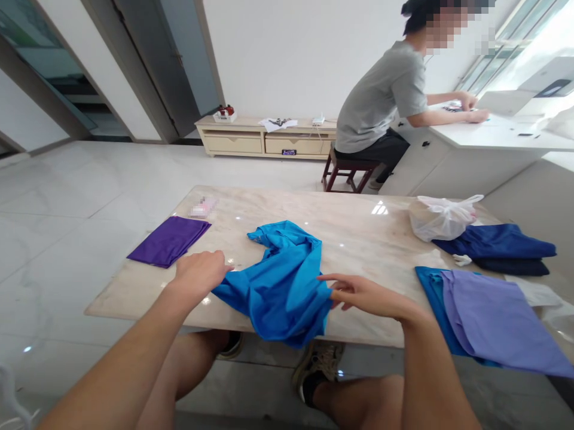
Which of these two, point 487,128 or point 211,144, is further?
point 211,144

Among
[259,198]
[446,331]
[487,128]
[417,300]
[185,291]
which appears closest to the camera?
[185,291]

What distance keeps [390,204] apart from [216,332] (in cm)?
90.0

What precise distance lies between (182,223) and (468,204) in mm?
982

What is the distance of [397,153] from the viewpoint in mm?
1181

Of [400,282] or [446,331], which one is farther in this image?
[400,282]

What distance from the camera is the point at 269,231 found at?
0.662 m

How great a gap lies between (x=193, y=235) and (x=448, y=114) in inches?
50.76

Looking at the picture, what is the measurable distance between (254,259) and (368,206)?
1.854 feet

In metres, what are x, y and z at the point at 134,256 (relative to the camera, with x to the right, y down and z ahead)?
(-0.490, 0.179, 0.576)

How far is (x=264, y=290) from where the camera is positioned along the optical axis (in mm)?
479

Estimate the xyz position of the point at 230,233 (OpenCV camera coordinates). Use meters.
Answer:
(-0.207, 0.086, 0.663)

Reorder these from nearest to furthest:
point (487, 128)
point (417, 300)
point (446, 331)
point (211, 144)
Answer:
point (446, 331)
point (417, 300)
point (487, 128)
point (211, 144)

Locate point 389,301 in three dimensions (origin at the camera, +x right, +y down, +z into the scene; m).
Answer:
(0.154, 0.174, 0.289)

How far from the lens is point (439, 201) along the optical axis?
0.629 metres

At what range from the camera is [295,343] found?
0.391 metres

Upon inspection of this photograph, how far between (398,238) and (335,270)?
1.017ft

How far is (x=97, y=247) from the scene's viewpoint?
1050mm

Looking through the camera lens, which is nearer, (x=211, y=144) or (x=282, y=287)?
(x=282, y=287)

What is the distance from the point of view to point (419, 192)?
1.023 m

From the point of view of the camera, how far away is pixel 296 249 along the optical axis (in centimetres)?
57.4

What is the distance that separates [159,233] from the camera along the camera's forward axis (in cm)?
64.3

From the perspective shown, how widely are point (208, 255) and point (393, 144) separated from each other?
4.058 feet
